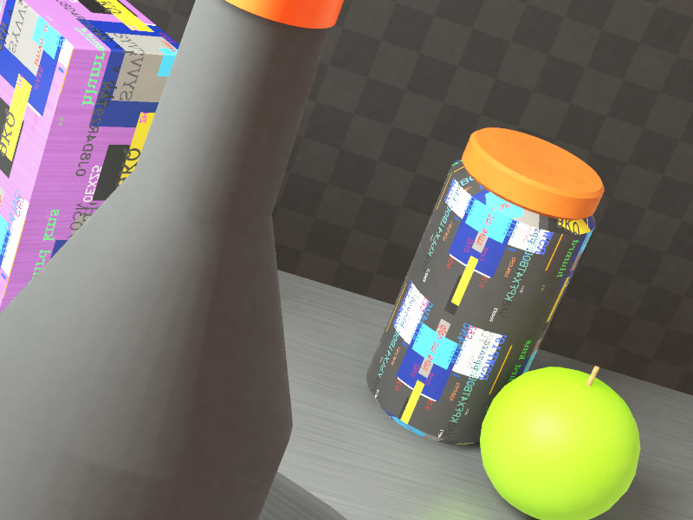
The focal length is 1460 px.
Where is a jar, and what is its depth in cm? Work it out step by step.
Pixel: (483, 282)
Edges: (415, 432), (547, 142)
Apparent span = √((547 − 415)² + (432 − 142)²) = 319 px
True span ≈ 16.1 cm
Depth = focal length × true span / apparent span = 1460 × 16.1 / 319 = 73.7 cm
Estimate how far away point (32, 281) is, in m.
0.334
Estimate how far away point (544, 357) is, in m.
0.877
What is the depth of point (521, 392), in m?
0.694
